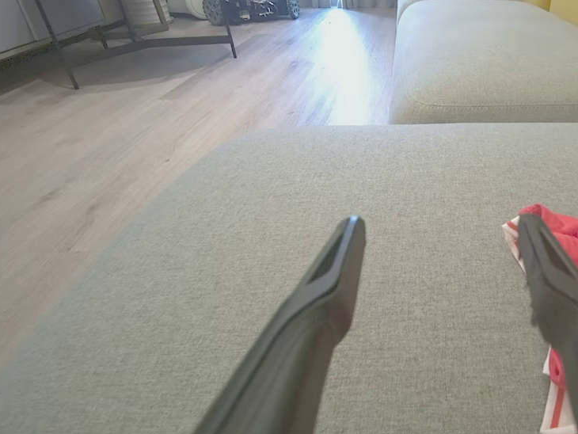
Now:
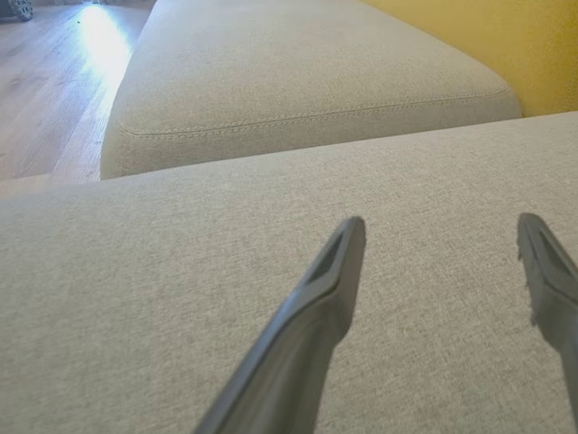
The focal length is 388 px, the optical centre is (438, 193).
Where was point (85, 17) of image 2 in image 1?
[334, 18]
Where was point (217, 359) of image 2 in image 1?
[516, 189]
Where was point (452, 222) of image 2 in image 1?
out of view
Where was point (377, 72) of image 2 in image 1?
[577, 79]
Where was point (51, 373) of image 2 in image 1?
[452, 181]
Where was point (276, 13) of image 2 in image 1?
[498, 29]
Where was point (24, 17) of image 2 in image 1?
[294, 15]
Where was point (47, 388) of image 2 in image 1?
[453, 185]
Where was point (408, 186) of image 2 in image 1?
out of view
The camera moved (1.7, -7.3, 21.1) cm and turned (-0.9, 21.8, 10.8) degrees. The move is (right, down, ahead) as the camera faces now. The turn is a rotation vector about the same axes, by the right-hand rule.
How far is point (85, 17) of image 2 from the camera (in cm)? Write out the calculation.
Same point in image 1: (334, 18)
Lens distortion: too large to triangulate
Estimated depth ≈ 228.5 cm
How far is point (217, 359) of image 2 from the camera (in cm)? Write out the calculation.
Same point in image 1: (516, 189)
Lens distortion: small
With the camera's turn undone = (516, 189) rotated by (0.9, -21.8, -10.8) degrees = (365, 182)
Disparity in y = 182 − 359 = -177 px
Pixels from centre = 182 − 193 = -11 px
Depth = (focal length × move down − pixels from centre × move ahead) / disparity = (388 × (-7.3) − (-11) × 21.1) / (-177) = (-2832.4 − (-232.1)) / (-177) = -2600.3 / (-177) = 14.7 cm
